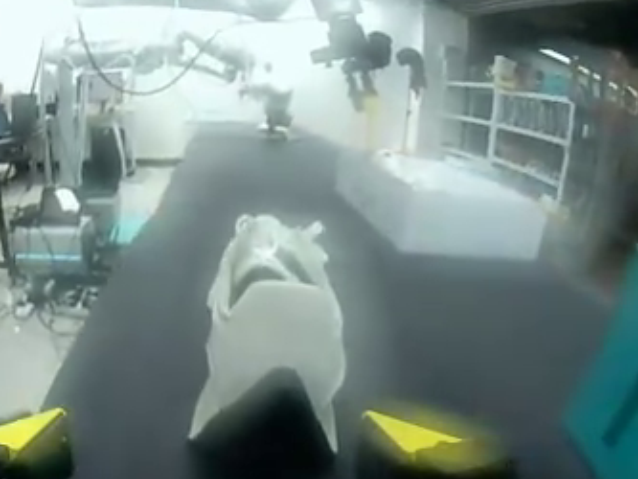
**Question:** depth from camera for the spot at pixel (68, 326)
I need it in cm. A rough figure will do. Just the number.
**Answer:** 147

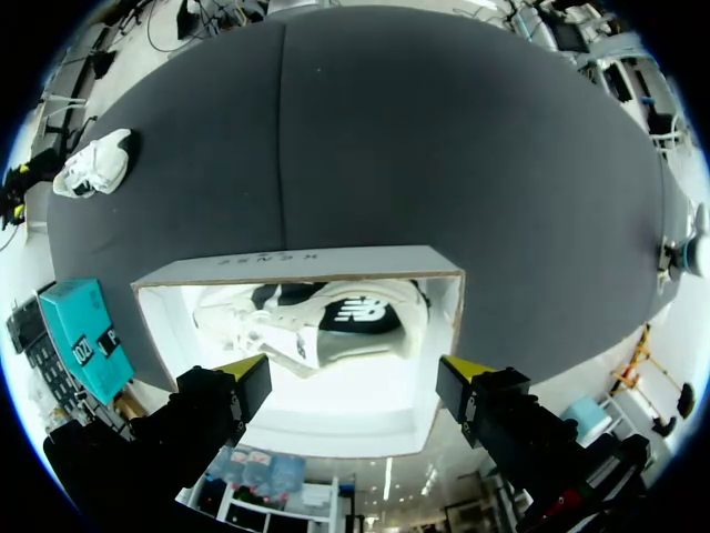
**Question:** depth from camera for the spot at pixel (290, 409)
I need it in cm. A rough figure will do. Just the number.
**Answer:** 36

